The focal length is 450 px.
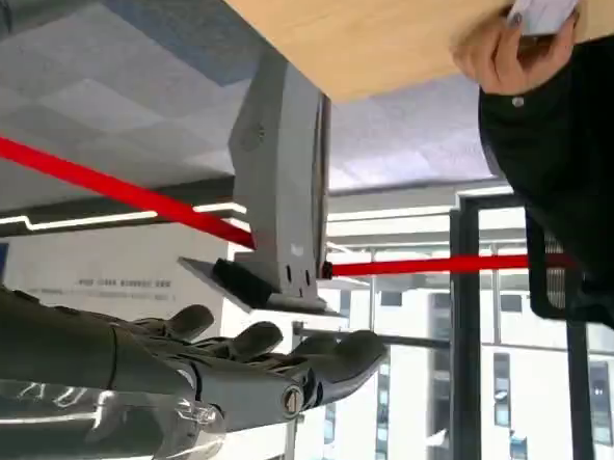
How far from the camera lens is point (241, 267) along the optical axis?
1.29 meters

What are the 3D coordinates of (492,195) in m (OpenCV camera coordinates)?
(1.356, -0.254, 3.469)

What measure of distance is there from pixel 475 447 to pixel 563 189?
2922mm

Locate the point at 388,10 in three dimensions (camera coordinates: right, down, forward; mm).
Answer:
(80, -220, 461)

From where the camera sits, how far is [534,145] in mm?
644

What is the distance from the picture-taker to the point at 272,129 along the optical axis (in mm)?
1357

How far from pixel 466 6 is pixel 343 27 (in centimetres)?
12.1

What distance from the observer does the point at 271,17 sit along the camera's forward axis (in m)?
0.46

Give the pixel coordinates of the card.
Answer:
(544, 0)

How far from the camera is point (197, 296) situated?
10.880 feet

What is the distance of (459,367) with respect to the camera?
3246 mm

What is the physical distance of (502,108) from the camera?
1.924ft

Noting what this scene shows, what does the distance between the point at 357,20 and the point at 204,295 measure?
119.09 inches

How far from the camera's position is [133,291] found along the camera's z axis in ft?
12.02

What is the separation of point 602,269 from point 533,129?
0.26 metres
